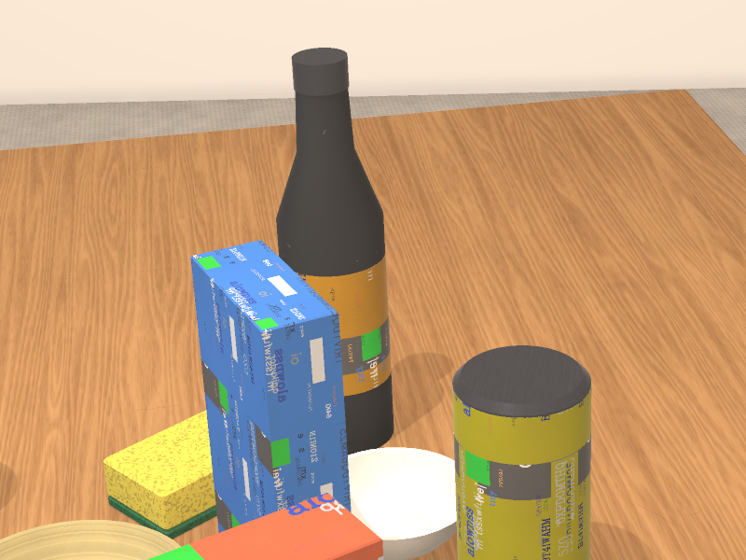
Prompt: Checking: how far is the bottle at pixel (339, 240) from my camera right now? Tell me briefly.
Response: Somewhere near 0.932 m.

Prompt: What is the distance between the bottle at pixel (339, 240) and the bowl at pixel (404, 498), measured point to point? Tell me briefly.
Response: That's roughly 0.145 m.

Prompt: Quick one: depth of the bowl at pixel (404, 498)? Tell me briefly.
Response: Looks like 0.934 m.

Prompt: Estimate how far from the lens the surface at (297, 71) is. Tell me briefly.
Response: Approximately 0.911 m.

Prompt: which one closer to camera, the surface at (580, 175) or the surface at (559, 413)? Tell me briefly.
Response: That's the surface at (559, 413).

